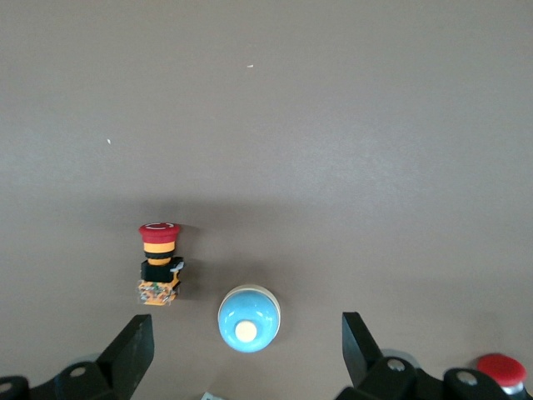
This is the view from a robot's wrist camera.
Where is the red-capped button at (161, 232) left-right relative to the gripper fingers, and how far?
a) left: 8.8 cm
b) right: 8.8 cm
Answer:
a)
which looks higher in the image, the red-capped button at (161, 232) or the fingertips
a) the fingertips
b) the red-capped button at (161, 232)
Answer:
b)
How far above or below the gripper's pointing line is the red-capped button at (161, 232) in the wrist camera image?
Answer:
up: 1.3 cm
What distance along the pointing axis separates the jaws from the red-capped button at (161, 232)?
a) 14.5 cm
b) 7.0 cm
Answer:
a)
